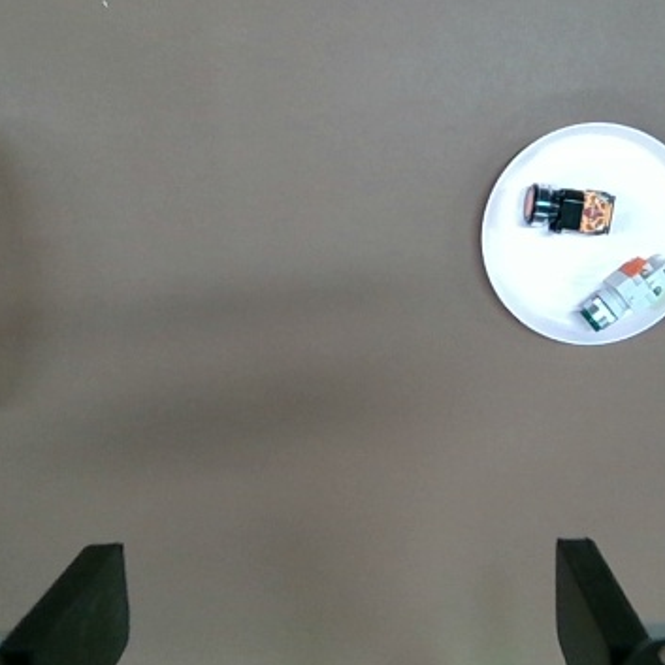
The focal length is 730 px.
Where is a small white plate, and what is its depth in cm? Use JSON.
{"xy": [545, 272], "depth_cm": 62.4}
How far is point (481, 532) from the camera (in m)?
0.67
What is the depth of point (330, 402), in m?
0.65
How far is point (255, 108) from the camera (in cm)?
60.7
